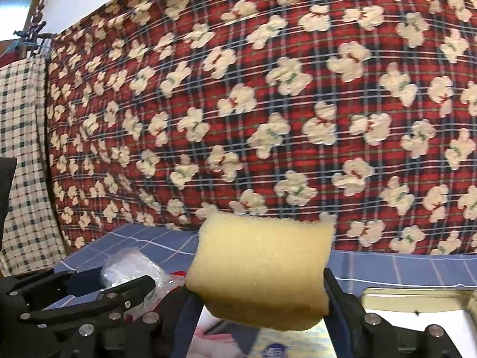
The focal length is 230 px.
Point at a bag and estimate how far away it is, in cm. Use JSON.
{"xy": [130, 270], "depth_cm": 16.0}
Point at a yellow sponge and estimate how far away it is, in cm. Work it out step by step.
Location: (261, 270)
Opposite edges: (189, 267), (323, 275)
Apparent size = sqrt((323 - 189)^2 + (275 - 267)^2) = 134 px
Actual size ≈ 5.6 cm
Distance from the camera = focal length * actual size / apparent size = 230 * 5.6 / 134 = 9.6 cm
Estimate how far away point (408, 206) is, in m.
0.384
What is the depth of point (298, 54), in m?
0.324
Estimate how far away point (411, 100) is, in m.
0.305
